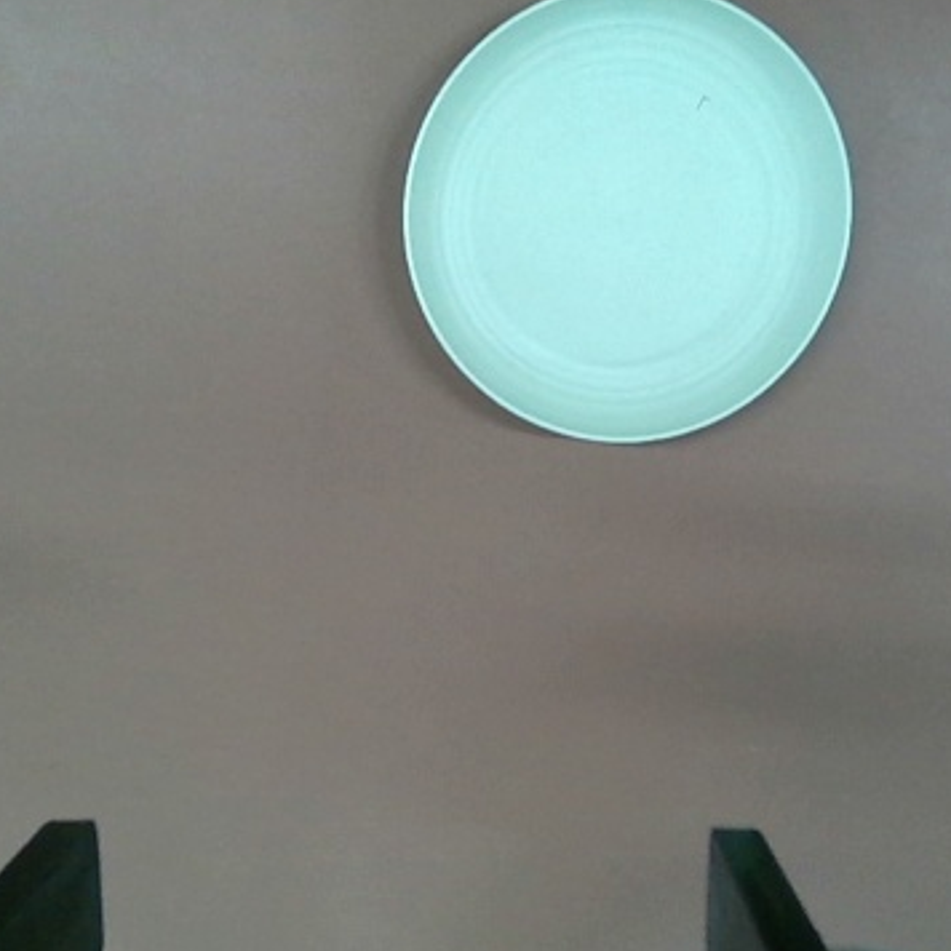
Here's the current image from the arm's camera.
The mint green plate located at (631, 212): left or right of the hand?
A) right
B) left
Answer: A
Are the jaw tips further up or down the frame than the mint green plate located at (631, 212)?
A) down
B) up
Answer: A
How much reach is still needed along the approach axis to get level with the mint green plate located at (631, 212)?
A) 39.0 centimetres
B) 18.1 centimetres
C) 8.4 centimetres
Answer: A
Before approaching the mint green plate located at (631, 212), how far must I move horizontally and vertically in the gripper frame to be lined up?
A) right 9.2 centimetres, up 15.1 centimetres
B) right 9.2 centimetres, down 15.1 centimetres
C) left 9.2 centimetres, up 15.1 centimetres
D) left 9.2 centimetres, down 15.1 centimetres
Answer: A
